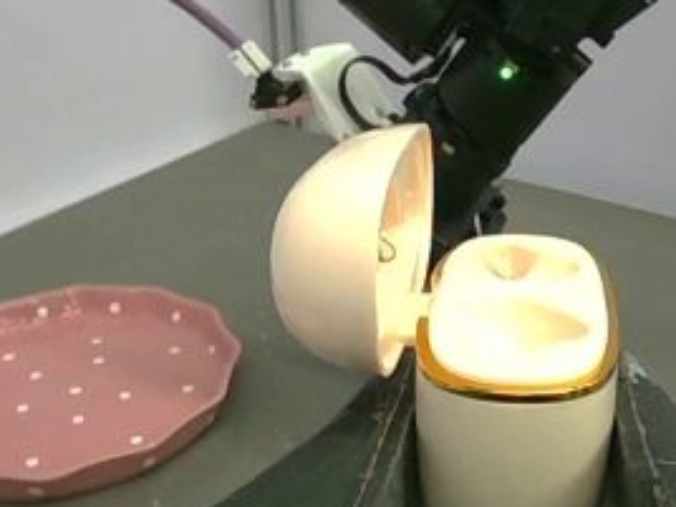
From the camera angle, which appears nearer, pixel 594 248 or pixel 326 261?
pixel 326 261

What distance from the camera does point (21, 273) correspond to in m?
0.759

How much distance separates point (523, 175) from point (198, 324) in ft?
1.365

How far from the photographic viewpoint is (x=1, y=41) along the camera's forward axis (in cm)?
81.1

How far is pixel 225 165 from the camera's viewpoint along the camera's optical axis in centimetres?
93.5

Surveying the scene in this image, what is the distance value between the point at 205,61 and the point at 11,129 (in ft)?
0.715

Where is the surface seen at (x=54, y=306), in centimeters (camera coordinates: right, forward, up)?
(-18.0, 67.6, -3.4)

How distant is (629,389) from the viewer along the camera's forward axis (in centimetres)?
12.0

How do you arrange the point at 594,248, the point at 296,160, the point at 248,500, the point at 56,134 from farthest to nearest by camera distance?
the point at 296,160
the point at 56,134
the point at 594,248
the point at 248,500

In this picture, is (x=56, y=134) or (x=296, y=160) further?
(x=296, y=160)

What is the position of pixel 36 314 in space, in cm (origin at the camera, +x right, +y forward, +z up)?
(-18.9, 67.2, -3.9)

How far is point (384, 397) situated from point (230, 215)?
719mm

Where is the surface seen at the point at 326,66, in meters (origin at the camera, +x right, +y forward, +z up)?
(-0.005, 0.535, 0.100)

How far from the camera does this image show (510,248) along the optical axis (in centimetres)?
12.8

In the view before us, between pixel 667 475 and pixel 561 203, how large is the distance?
0.760 metres

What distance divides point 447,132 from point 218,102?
0.561 m

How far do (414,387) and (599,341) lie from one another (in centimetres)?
2.8

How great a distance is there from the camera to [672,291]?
27.18 inches

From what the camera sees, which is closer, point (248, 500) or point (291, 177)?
point (248, 500)

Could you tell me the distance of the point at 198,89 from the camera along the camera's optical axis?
0.993 metres

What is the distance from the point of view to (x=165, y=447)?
1.793ft

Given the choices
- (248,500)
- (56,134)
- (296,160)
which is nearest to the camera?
(248,500)

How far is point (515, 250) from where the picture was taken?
0.127 meters
